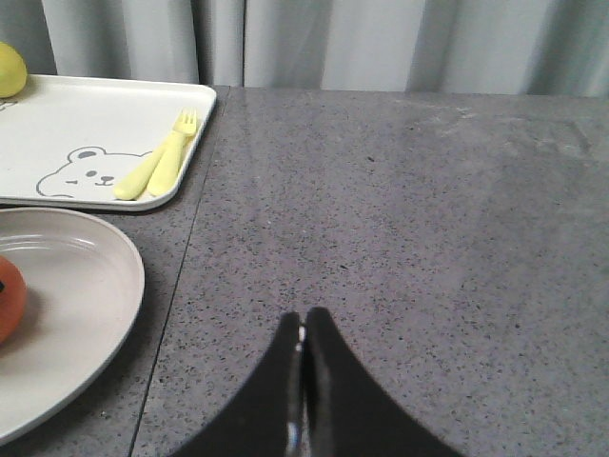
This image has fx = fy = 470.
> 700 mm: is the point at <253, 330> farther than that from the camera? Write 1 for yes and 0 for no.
0
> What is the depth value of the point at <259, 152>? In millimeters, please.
508 mm
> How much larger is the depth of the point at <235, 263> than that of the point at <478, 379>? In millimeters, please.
73 mm
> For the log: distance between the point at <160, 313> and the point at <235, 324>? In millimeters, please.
52 mm
